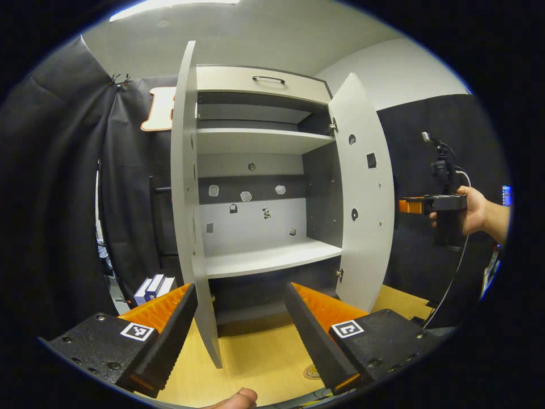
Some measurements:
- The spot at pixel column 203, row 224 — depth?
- ~69 cm
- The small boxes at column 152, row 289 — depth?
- ~41 cm
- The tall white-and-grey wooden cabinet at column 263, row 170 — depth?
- ~77 cm
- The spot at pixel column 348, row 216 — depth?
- ~56 cm
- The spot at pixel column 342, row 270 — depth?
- ~57 cm
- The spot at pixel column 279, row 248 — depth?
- ~67 cm
